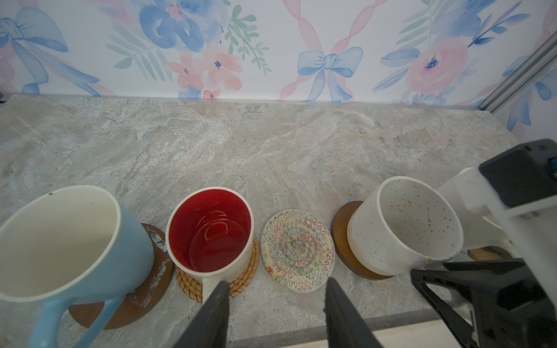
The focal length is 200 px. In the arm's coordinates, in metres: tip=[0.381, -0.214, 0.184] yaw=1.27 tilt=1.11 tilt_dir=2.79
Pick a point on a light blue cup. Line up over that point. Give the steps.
Light blue cup: pixel (76, 248)
Spot straight below the gripper: (257, 316)
Offset right in the picture ≈ -0.187 m
Offset up in the picture ≈ 0.051 m
Picture right, in the arm's axes = (cos(yaw), sin(yaw)) = (cos(1.27), sin(1.27)) = (0.296, 0.955)
Picture up, in the arm's axes = (-sin(yaw), cos(yaw)) = (-0.955, 0.296)
Move = offset right · picture right + offset up · picture up = -0.187 · (0.296, 0.955) + 0.051 · (-0.955, 0.296) = (-0.104, -0.163) m
Target = tip + move = (0.381, -0.214) + (-0.104, -0.163) = (0.277, -0.377) m
Length of the move = √((-0.104)² + (-0.163)²) = 0.193 m
Lined up already (within 0.02 m)? 0.193 ≥ 0.02, so no
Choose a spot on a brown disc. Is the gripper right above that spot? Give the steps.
Brown disc: pixel (140, 301)
Spot straight below the gripper: (257, 316)
Offset right in the picture ≈ -0.132 m
Offset up in the picture ≈ 0.013 m
Picture right, in the arm's axes = (cos(yaw), sin(yaw)) = (cos(1.27), sin(1.27)) = (0.296, 0.955)
Picture up, in the arm's axes = (-sin(yaw), cos(yaw)) = (-0.955, 0.296)
Move = offset right · picture right + offset up · picture up = -0.132 · (0.296, 0.955) + 0.013 · (-0.955, 0.296) = (-0.051, -0.122) m
Target = tip + move = (0.381, -0.214) + (-0.051, -0.122) = (0.330, -0.336) m
Length of the move = √((-0.051)² + (-0.122)²) = 0.132 m
Lined up (within 0.02 m)? 0.132 ≥ 0.02, so no
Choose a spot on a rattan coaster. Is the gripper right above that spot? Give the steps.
Rattan coaster: pixel (190, 285)
Spot straight below the gripper: (257, 316)
Offset right in the picture ≈ -0.082 m
Offset up in the picture ≈ 0.029 m
Picture right, in the arm's axes = (cos(yaw), sin(yaw)) = (cos(1.27), sin(1.27)) = (0.296, 0.955)
Picture up, in the arm's axes = (-sin(yaw), cos(yaw)) = (-0.955, 0.296)
Move = offset right · picture right + offset up · picture up = -0.082 · (0.296, 0.955) + 0.029 · (-0.955, 0.296) = (-0.052, -0.070) m
Target = tip + move = (0.381, -0.214) + (-0.052, -0.070) = (0.329, -0.284) m
Length of the move = √((-0.052)² + (-0.070)²) = 0.087 m
Lined up (within 0.02 m)? 0.087 ≥ 0.02, so no
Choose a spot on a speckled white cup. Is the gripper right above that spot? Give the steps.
Speckled white cup: pixel (405, 228)
Spot straight below the gripper: (257, 316)
Offset right in the picture ≈ 0.199 m
Offset up in the picture ≈ 0.092 m
Picture right, in the arm's axes = (cos(yaw), sin(yaw)) = (cos(1.27), sin(1.27)) = (0.296, 0.955)
Picture up, in the arm's axes = (-sin(yaw), cos(yaw)) = (-0.955, 0.296)
Move = offset right · picture right + offset up · picture up = 0.199 · (0.296, 0.955) + 0.092 · (-0.955, 0.296) = (-0.029, 0.217) m
Target = tip + move = (0.381, -0.214) + (-0.029, 0.217) = (0.352, 0.003) m
Length of the move = √((-0.029)² + 0.217²) = 0.219 m
Lined up (within 0.02 m)? 0.219 ≥ 0.02, so no
